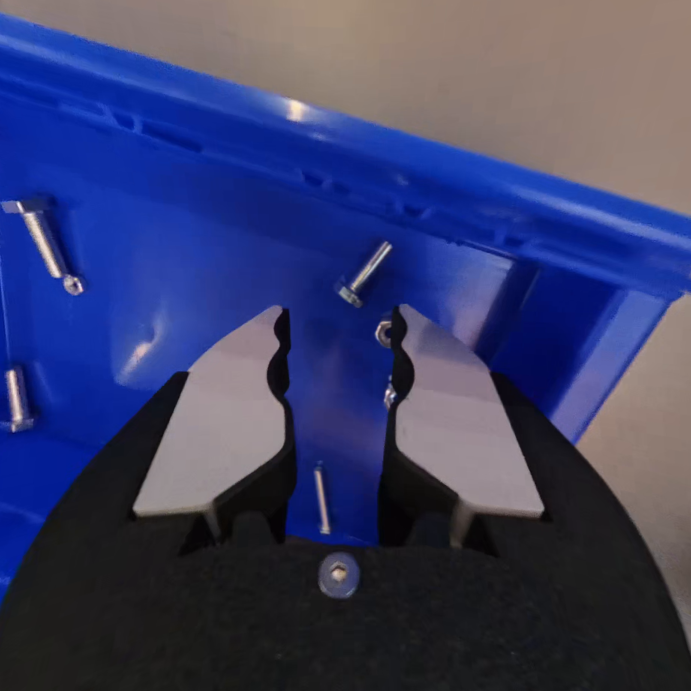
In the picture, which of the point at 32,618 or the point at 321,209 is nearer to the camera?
the point at 32,618

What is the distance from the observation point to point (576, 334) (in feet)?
0.368

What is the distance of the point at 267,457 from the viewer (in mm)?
70

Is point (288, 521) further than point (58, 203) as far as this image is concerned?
Yes

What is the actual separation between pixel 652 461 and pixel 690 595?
3.74 inches

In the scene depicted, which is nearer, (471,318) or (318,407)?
(471,318)

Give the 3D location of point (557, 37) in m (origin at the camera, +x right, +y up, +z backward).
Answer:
(0.074, 0.108, -0.118)

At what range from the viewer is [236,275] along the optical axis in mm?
167

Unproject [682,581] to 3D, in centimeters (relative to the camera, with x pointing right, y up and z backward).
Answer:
(18.4, -12.8, -19.4)

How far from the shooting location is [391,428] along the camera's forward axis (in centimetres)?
7.7

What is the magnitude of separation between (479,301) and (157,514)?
0.461 ft

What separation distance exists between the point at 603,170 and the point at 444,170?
4.87 inches

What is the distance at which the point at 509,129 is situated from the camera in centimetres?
13.0

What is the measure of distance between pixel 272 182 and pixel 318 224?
27mm

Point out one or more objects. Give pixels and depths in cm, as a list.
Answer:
- small nut [74,285]: 18.0 cm
- shorter bolt [365,275]: 14.9 cm
- thin screw [321,497]: 20.2 cm
- large hex bolt [42,241]: 16.5 cm

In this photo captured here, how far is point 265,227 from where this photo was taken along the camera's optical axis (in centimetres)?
15.6

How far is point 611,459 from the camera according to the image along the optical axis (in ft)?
0.573

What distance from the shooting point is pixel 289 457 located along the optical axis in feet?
0.240
